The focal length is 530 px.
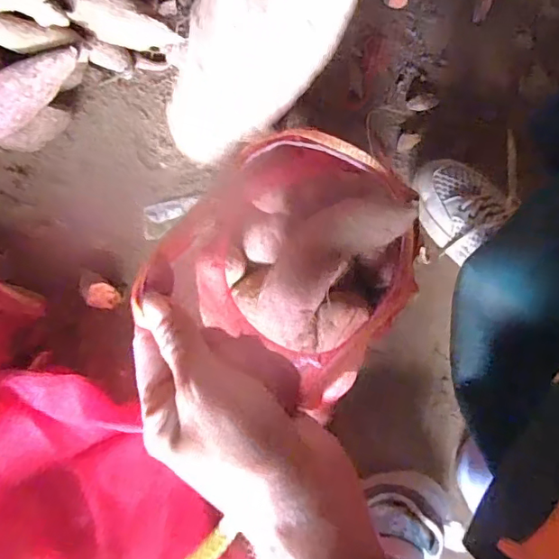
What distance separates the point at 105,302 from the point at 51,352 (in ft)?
0.260

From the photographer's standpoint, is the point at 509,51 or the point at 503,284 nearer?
the point at 503,284

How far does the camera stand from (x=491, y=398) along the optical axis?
0.495 metres

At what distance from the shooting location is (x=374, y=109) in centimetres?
68.1

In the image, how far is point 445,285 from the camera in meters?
0.653

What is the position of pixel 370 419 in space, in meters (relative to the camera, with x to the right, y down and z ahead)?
(0.105, 0.159, 0.620)

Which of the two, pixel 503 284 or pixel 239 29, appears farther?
pixel 503 284

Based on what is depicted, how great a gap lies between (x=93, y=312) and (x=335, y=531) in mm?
511

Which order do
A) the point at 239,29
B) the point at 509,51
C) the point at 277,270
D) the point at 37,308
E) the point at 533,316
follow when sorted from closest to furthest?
the point at 239,29
the point at 277,270
the point at 533,316
the point at 37,308
the point at 509,51

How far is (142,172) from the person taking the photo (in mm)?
677

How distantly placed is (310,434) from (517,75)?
683mm

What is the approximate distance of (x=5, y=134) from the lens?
63.6cm

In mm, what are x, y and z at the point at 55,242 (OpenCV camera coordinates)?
(-278, -47, 666)

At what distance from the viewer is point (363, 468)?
23.65 inches

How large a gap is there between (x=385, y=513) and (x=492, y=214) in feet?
1.117

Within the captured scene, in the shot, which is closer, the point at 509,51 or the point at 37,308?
the point at 37,308

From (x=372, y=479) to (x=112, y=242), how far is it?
1.345 ft

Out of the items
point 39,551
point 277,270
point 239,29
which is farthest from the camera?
point 39,551

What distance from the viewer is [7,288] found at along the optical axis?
633 millimetres

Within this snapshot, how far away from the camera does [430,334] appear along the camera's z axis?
2.132 ft

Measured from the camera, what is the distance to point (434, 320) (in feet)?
2.144

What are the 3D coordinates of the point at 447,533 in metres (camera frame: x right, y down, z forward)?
(0.162, 0.241, 0.526)

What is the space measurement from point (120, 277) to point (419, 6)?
21.70 inches
